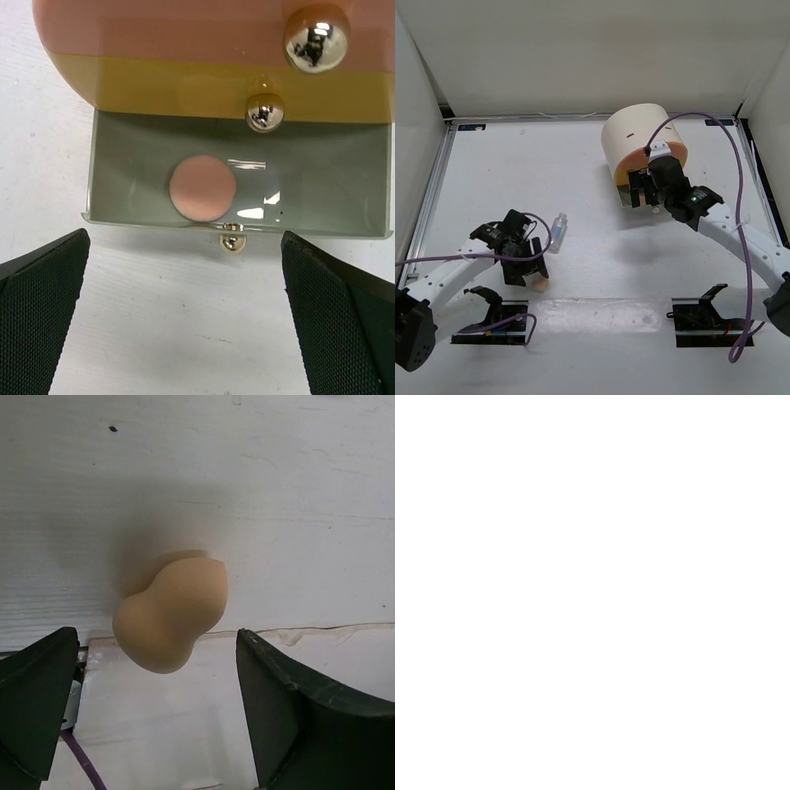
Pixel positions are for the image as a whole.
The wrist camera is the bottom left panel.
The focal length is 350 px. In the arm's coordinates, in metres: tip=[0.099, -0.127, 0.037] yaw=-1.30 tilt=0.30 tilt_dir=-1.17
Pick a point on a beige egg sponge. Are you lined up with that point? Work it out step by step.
Beige egg sponge: at (170, 611)
Spot straight below the gripper: (154, 636)
Offset right in the image ≈ 0.008 m
Offset up in the image ≈ 0.009 m
Image right, in the arm's axes = (cos(yaw), sin(yaw)) = (cos(-1.30), sin(-1.30)) = (0.267, -0.964)
Image up, in the arm's axes = (-sin(yaw), cos(yaw)) = (0.964, 0.267)
Move = offset right × image right + offset up × image up = 0.008 × (0.267, -0.964) + 0.009 × (0.964, 0.267) = (0.011, -0.005) m
Target = tip + move = (0.099, -0.127) + (0.011, -0.005) = (0.110, -0.132) m
Distance to move = √(0.011² + (-0.005)²) = 0.012 m
Lined up (within 0.02 m)? 0.012 < 0.02, so yes
